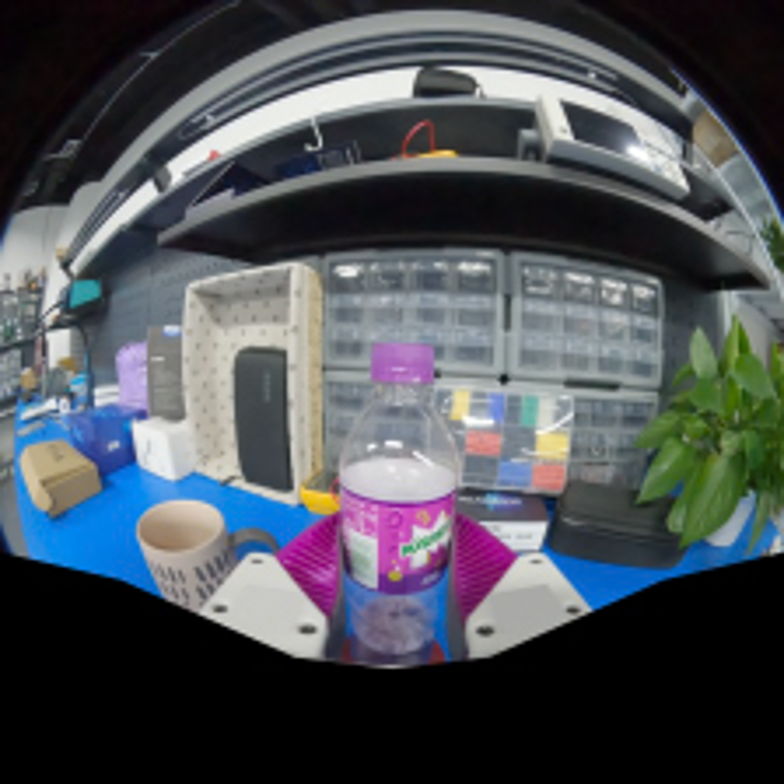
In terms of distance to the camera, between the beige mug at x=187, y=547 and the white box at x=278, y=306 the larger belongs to the white box.
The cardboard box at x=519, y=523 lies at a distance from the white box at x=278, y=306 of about 18.3 inches.
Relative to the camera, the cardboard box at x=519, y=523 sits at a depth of 11.9 inches.
